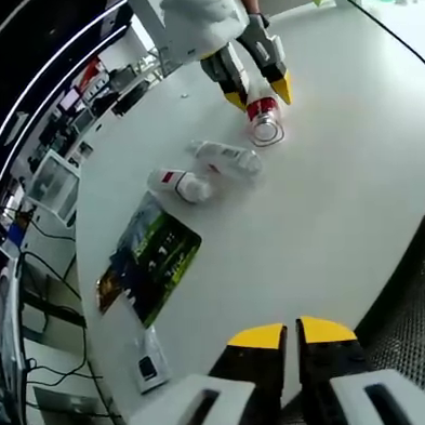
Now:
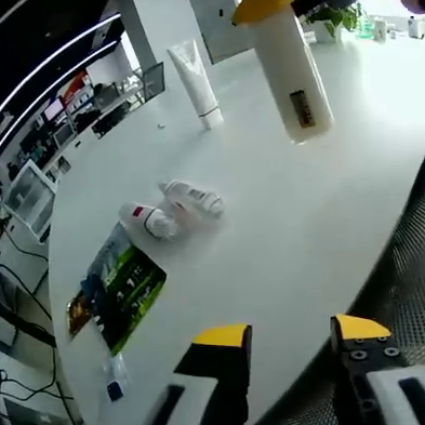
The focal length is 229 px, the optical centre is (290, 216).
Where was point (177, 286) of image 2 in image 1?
[213, 249]
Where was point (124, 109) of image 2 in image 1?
[143, 88]
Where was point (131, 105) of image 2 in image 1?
[149, 84]
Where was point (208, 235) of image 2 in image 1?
[244, 195]
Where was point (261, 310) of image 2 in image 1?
[304, 270]
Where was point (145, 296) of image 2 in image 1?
[179, 263]
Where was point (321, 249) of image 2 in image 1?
[364, 205]
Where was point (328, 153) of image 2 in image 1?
[363, 110]
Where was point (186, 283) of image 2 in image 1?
[223, 246]
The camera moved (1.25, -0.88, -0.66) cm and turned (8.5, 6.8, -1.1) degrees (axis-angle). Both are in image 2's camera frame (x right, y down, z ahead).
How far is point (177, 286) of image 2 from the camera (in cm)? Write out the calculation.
Same point in image 1: (213, 249)
Lens distortion: too large to triangulate
Estimated depth ~ 19.4 cm
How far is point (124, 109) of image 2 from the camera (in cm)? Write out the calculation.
Same point in image 1: (143, 88)
Lens distortion: too large to triangulate
Estimated depth ~ 204.6 cm
